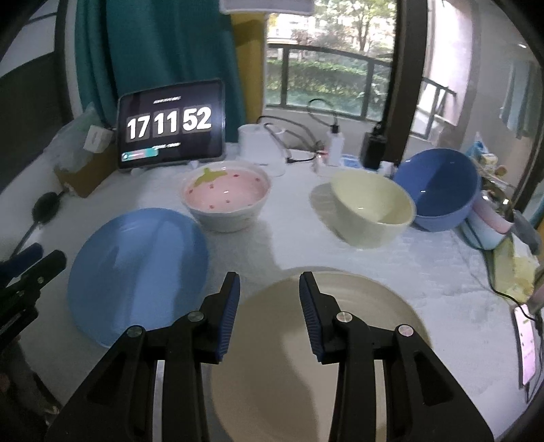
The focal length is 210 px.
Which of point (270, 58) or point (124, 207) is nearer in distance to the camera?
point (124, 207)

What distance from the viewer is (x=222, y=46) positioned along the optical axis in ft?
0.943

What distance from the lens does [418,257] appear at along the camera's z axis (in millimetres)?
245

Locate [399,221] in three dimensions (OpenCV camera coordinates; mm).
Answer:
(178, -1, 245)

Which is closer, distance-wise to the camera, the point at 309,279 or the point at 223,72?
the point at 309,279

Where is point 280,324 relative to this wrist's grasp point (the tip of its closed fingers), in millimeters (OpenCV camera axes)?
(10, 62, 55)

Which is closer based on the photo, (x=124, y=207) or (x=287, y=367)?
(x=287, y=367)

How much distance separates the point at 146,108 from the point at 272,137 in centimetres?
28.2

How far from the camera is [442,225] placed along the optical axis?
23.0 cm

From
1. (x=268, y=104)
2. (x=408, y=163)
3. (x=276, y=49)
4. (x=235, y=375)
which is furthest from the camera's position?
(x=268, y=104)

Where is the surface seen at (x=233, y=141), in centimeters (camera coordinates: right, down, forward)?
(-8.3, -19.0, 46.5)

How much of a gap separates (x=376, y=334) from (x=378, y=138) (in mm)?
375

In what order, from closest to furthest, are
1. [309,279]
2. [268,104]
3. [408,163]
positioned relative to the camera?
1. [309,279]
2. [408,163]
3. [268,104]

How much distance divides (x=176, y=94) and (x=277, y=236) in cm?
35.8

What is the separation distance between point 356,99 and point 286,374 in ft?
6.787

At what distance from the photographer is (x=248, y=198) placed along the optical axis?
308mm

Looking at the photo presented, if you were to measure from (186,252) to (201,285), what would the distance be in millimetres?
50

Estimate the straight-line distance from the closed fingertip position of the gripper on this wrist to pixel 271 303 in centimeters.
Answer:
6.9

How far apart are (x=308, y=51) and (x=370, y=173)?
174.7 cm

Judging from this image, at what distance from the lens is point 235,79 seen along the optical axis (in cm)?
34.5

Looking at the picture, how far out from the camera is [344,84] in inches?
59.09

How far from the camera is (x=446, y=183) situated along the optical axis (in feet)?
0.904

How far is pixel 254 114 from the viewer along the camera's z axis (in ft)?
1.347

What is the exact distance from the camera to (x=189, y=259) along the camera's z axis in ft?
0.732

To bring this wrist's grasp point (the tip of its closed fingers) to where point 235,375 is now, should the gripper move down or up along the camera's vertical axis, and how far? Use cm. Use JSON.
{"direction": "down", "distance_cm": 9.2}

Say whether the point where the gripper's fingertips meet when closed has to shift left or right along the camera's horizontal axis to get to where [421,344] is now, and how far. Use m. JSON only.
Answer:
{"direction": "right", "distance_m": 0.056}

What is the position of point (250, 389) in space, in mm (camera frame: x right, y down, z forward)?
(-15, 143, 136)
